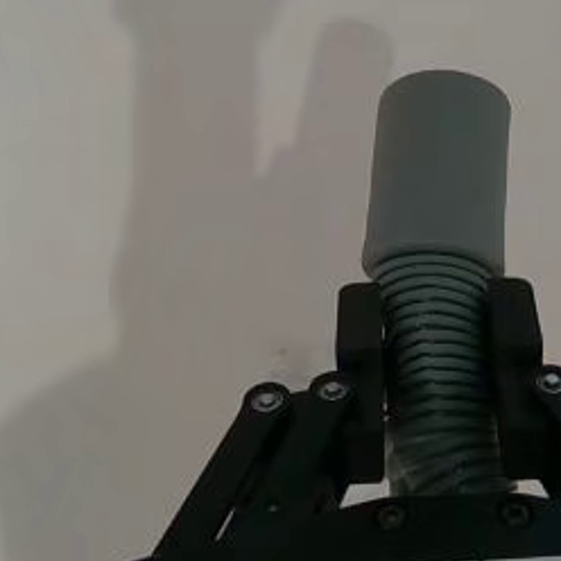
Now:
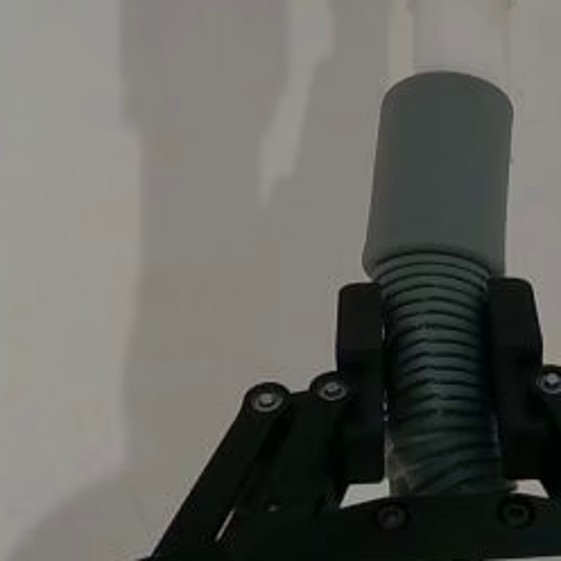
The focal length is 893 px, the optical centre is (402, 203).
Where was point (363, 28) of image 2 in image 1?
out of view
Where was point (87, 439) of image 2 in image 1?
[121, 238]
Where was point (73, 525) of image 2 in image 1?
[113, 319]
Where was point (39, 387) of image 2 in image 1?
[72, 186]
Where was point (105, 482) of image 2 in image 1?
[141, 280]
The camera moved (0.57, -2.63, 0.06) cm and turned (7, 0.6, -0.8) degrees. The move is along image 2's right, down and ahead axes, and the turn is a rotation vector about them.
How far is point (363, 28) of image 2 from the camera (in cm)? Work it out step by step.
Match in image 1: out of view, so can't triangulate
Estimated depth ≈ 30.1 cm
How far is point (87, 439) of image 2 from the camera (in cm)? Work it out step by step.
Match in image 1: (121, 238)
Lens distortion: small
Without the rotation = (121, 238) rotated by (-7, -0.6, 0.8) degrees = (106, 345)
Disparity in y = 345 − 439 = -94 px
Pixels from centre = 345 − 203 = 142 px
Depth = (focal length × move down − pixels from centre × move ahead) ÷ disparity = (893 × (-2.63) − 142 × 0.06) ÷ (-94) = (-2348.59 − 8.52) ÷ (-94) = -2357.11 ÷ (-94) = 25.1 cm
